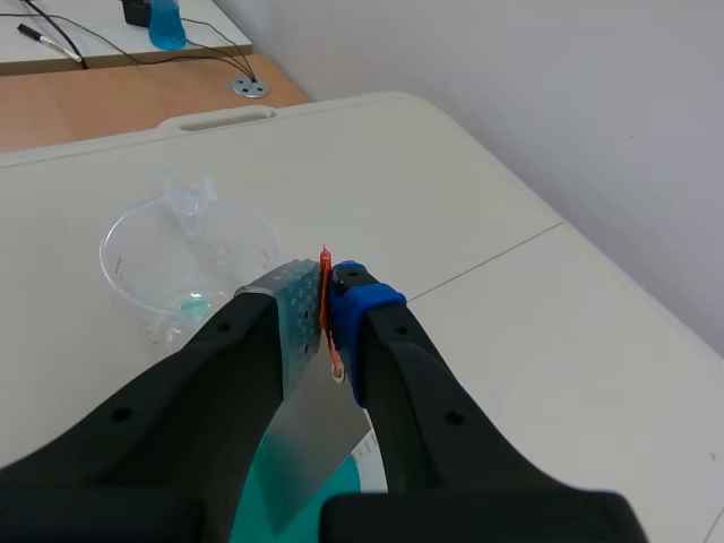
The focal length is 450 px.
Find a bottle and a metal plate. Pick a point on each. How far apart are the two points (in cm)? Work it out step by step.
Bottle: at (166, 34), depth ≈ 88.0 cm
Metal plate: at (242, 85), depth ≈ 89.0 cm
Gap across the image ≈ 18.2 cm
Depth gap = 89.0 - 88.0 = 1.0 cm
Distance = √(gap across the image² + depth gap²) = √(18.2² + 1.0²) = 18.2 cm
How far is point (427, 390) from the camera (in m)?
0.072
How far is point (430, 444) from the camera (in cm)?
6.0
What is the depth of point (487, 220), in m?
0.464
